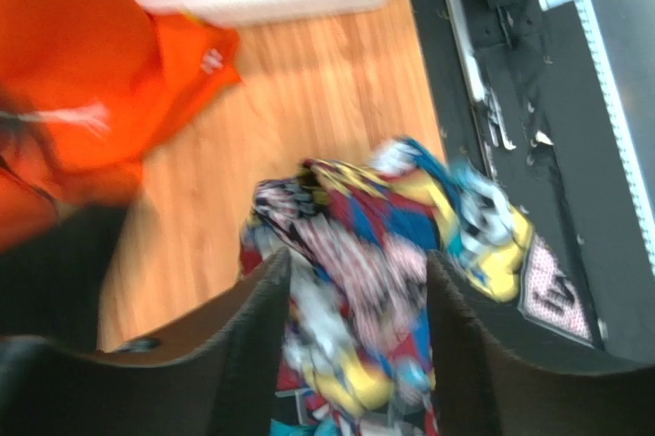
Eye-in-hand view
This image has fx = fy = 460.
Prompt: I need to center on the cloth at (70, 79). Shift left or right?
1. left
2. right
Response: 1

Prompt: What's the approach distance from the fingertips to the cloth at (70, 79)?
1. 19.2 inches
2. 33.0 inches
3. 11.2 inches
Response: 3

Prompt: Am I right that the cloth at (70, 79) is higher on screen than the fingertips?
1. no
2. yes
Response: 2

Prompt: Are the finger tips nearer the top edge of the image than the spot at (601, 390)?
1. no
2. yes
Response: 2

